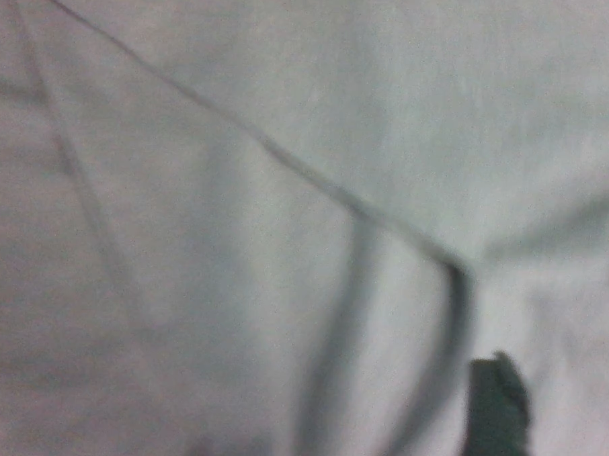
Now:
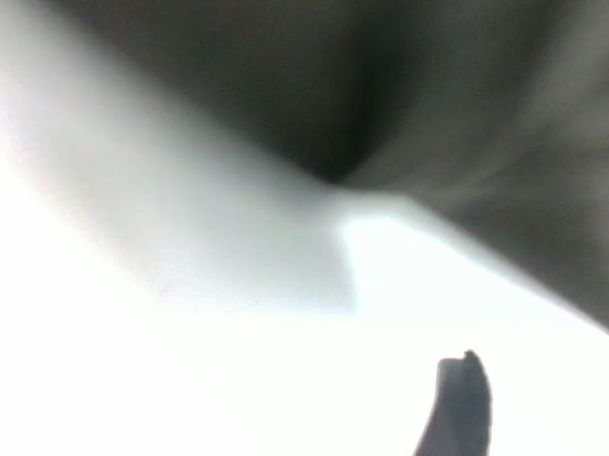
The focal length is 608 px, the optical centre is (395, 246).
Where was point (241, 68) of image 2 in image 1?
out of view
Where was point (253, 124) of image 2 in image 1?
out of view
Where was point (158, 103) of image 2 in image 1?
out of view
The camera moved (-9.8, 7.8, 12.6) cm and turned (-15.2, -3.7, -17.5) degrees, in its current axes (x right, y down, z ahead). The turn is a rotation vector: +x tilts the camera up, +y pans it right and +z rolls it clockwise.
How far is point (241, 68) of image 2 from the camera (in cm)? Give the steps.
In image 1: out of view, so can't triangulate
Depth by eye ≈ 13.7 cm
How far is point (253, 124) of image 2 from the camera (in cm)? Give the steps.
In image 1: out of view, so can't triangulate
Depth by eye ≈ 14.1 cm
